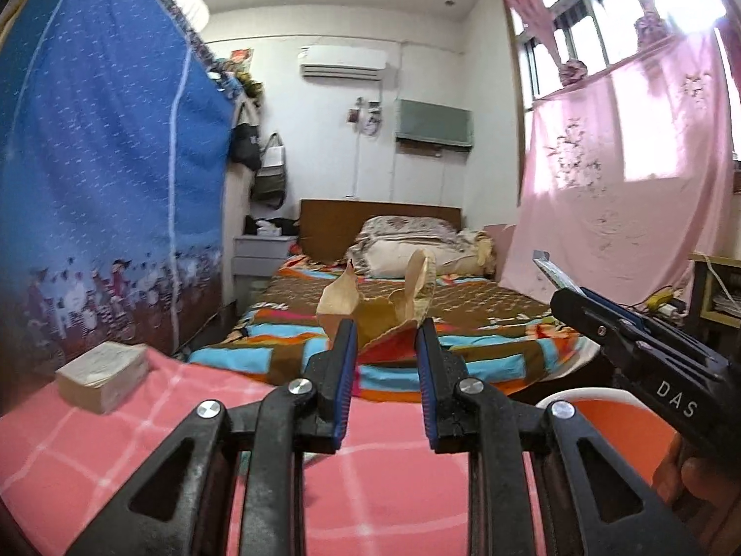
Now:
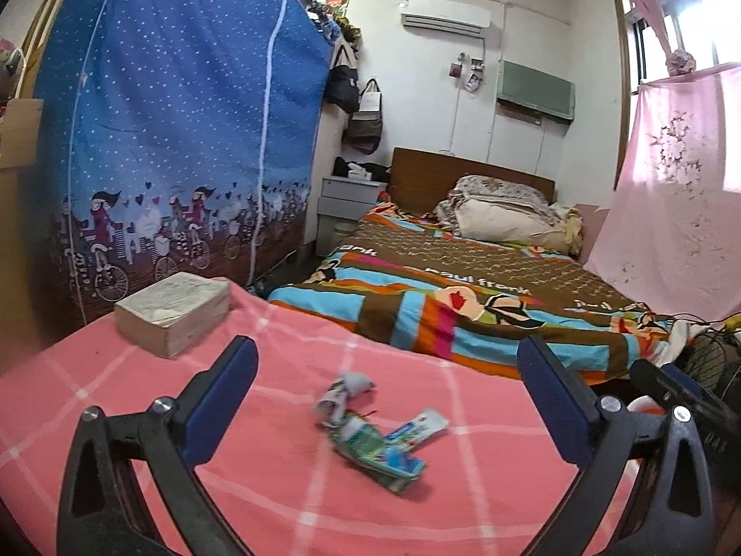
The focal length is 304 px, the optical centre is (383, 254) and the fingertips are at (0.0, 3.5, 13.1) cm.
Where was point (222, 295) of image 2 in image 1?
[141, 358]
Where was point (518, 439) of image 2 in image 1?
[401, 452]
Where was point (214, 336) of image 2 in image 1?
[138, 394]
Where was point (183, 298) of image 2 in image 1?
[109, 363]
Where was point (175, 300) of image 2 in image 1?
[103, 365]
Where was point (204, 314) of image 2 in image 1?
[127, 375]
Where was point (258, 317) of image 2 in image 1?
[172, 375]
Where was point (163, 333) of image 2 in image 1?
[97, 393]
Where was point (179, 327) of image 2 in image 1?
[109, 387]
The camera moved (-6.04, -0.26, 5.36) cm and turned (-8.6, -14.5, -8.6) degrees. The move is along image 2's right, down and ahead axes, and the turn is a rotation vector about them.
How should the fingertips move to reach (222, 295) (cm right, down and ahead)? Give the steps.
In image 1: (141, 358)
Lens distortion: too large to triangulate
Depth by eye: about 31.9 cm
Right of the camera: about -18.9 cm
Down from the camera: about 4.8 cm
Offset = (right, down, depth) - fingertips = (-18.9, 4.8, 31.9) - (0.0, 3.5, 13.1) = (-18.9, 1.3, 18.8) cm
Would the fingertips close on that exact spot? no
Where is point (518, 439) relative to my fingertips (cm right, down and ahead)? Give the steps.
In image 1: (401, 452)
Lens distortion: too large to triangulate
Depth by eye: about 20.6 cm
Right of the camera: about 11.6 cm
Down from the camera: about 15.9 cm
Offset = (right, down, depth) - fingertips = (11.6, 15.9, 20.6) - (0.0, 3.5, 13.1) = (11.6, 12.4, 7.5) cm
Would the fingertips close on that exact spot? no
